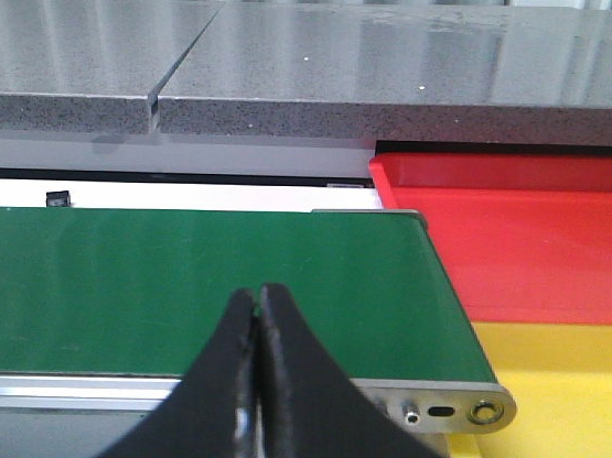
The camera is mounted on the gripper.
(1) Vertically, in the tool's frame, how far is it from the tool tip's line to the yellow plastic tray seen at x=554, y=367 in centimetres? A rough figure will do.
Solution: down 15 cm
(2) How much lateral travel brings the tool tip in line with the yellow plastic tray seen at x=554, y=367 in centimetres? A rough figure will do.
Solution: right 18 cm
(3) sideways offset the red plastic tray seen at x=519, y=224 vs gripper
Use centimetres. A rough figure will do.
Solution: right 23 cm
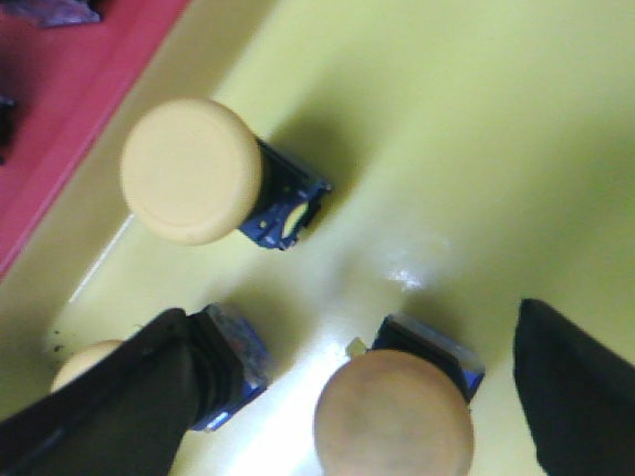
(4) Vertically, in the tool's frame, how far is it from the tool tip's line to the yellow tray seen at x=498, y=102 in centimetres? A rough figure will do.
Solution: up 3 cm
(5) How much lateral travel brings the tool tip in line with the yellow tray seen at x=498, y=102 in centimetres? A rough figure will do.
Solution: right 5 cm
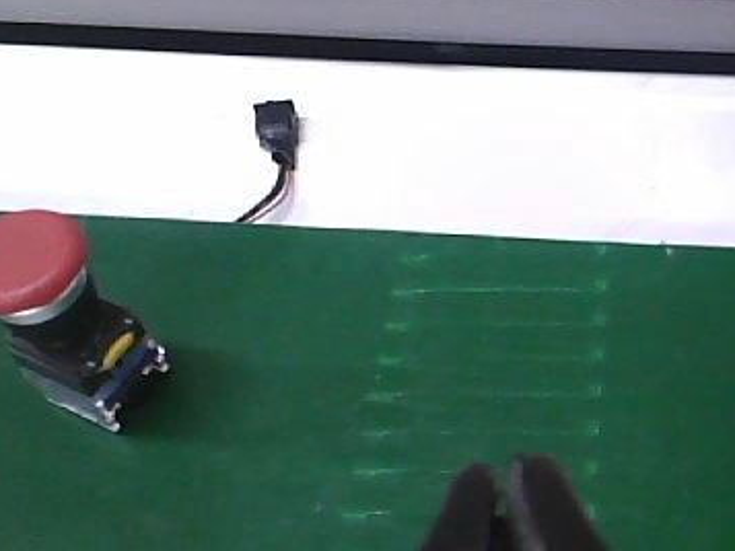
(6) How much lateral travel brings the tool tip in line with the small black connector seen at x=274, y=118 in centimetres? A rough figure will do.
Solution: left 12 cm
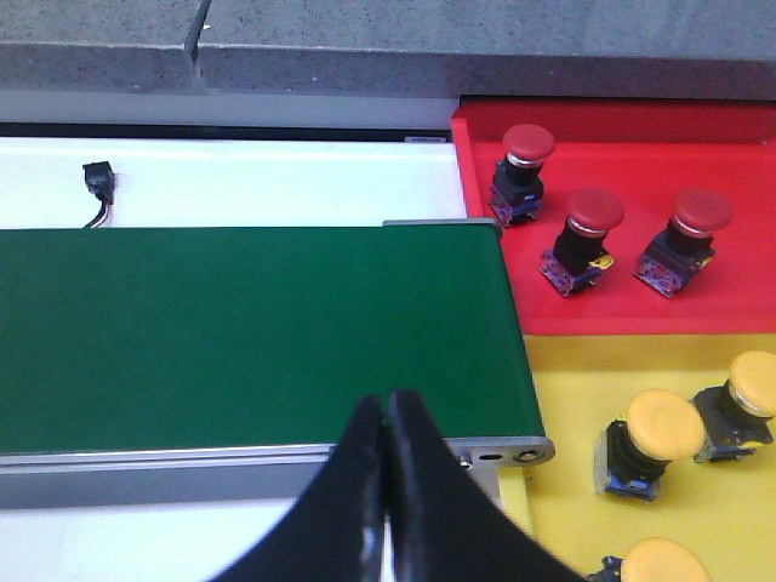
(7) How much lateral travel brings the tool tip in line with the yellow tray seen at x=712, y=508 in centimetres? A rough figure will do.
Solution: right 18 cm
